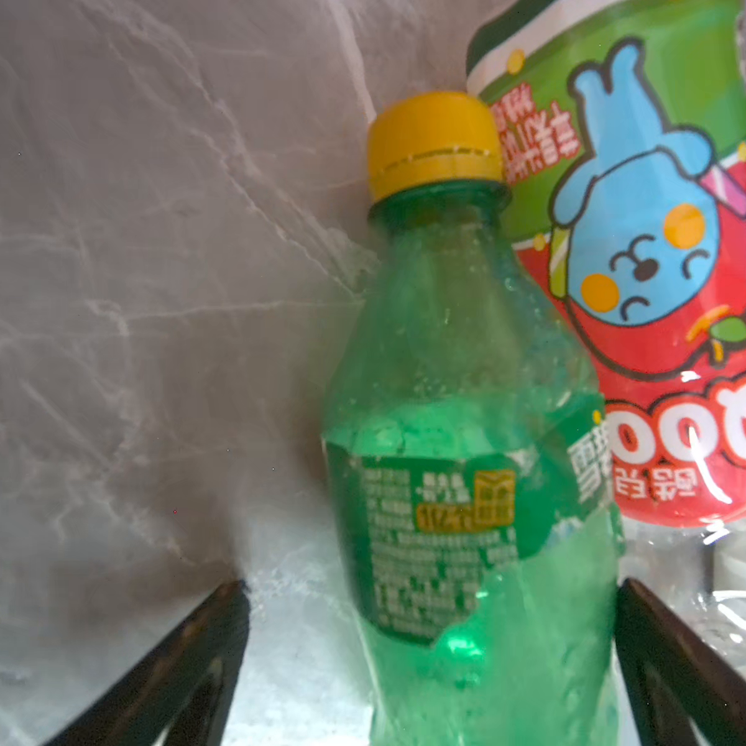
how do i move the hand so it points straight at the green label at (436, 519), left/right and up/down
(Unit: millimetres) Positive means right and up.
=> +1, +33
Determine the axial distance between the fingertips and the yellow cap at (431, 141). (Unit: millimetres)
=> 31
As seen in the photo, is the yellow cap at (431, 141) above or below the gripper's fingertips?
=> above
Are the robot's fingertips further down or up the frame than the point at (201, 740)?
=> up
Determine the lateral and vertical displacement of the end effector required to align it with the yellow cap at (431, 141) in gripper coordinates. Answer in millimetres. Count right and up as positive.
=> +1, +88
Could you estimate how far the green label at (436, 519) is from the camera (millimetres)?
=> 72
